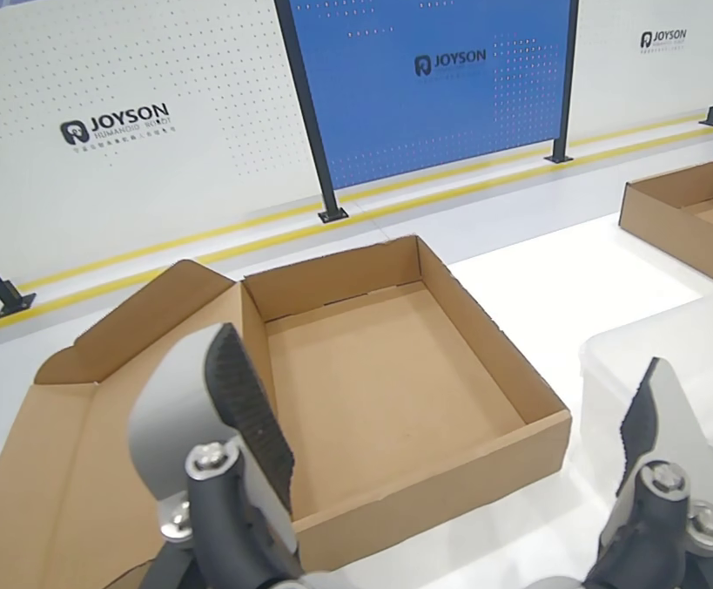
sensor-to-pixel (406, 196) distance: 7 ft
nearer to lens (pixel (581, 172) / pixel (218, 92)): Pixel (218, 92)
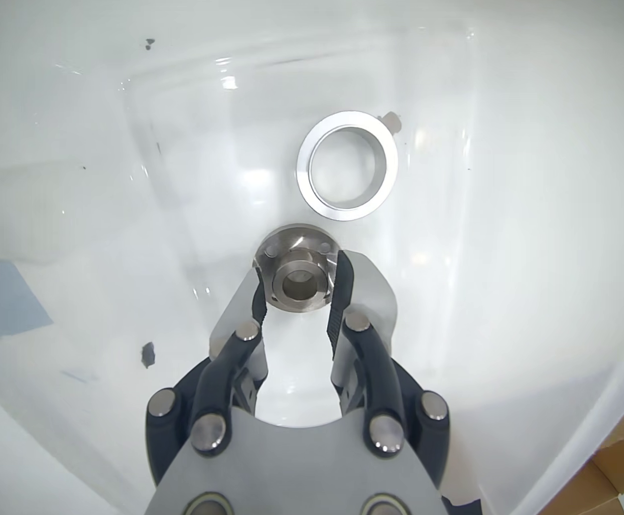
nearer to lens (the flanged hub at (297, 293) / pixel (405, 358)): The flanged hub at (297, 293)
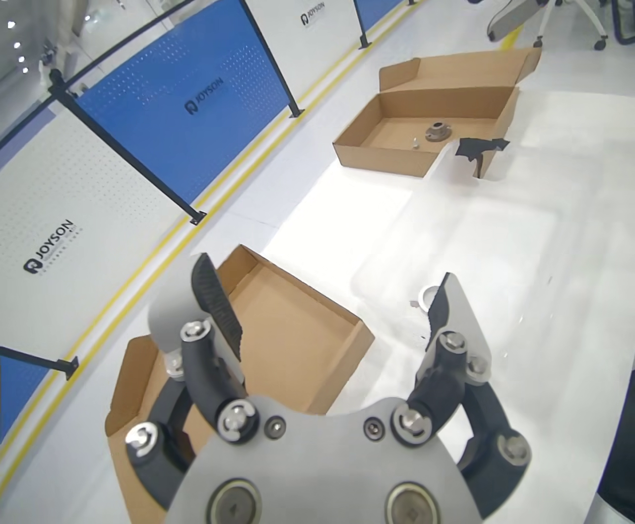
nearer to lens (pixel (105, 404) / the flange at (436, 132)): The flange at (436, 132)
